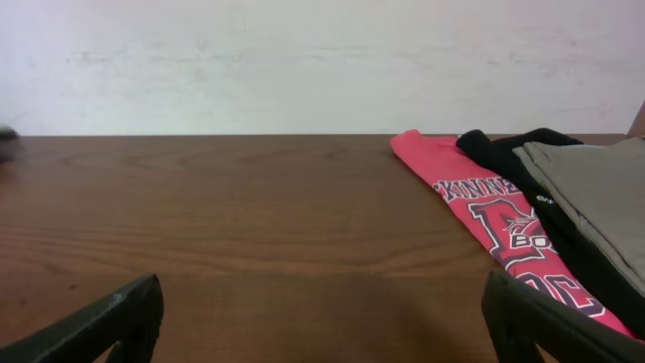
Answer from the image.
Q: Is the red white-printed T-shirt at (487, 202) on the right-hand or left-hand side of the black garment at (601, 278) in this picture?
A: Left
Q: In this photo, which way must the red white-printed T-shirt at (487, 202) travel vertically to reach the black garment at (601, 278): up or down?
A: Down
